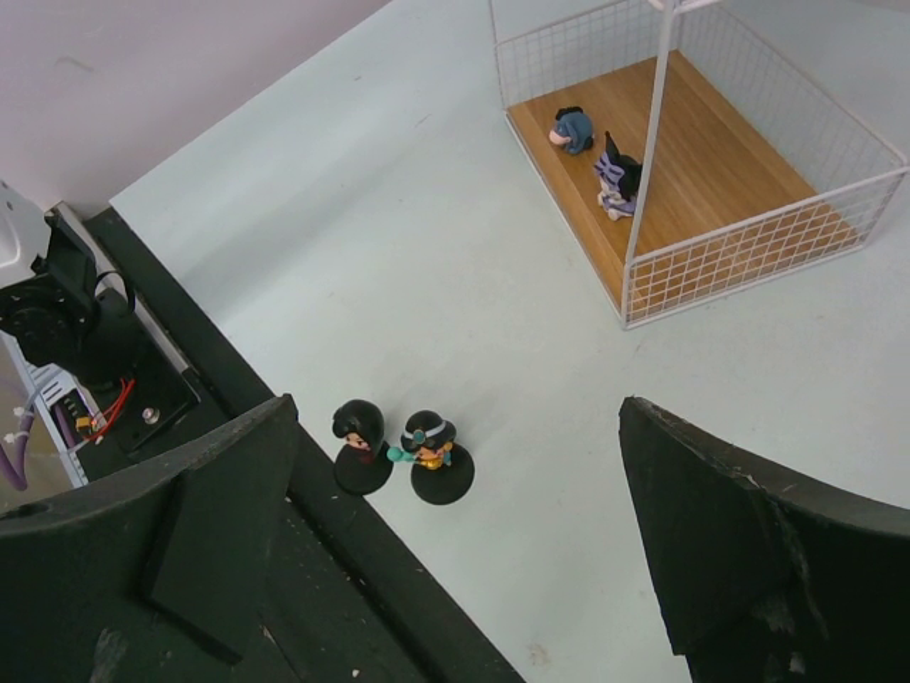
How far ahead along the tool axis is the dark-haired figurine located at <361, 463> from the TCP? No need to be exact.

11 centimetres

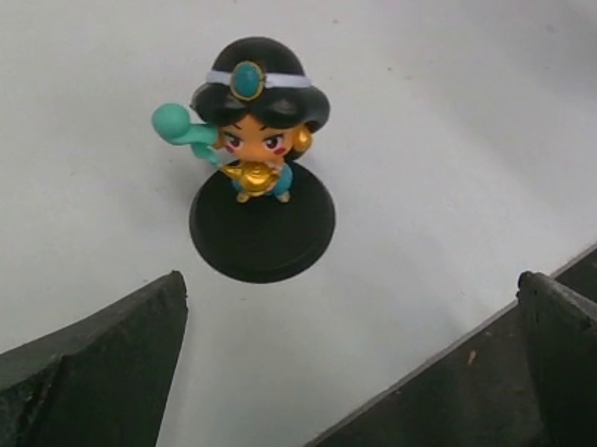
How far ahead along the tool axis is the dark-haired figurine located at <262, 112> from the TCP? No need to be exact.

3 centimetres

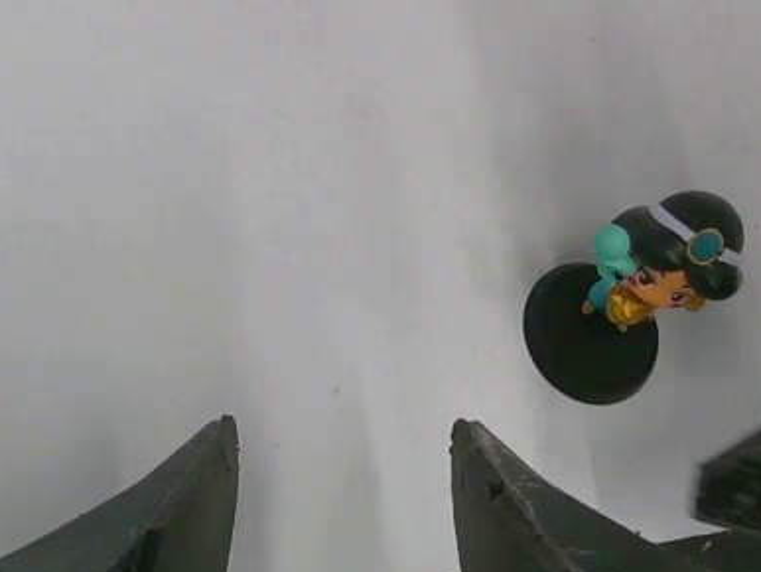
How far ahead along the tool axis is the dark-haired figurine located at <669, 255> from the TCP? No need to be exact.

6 centimetres

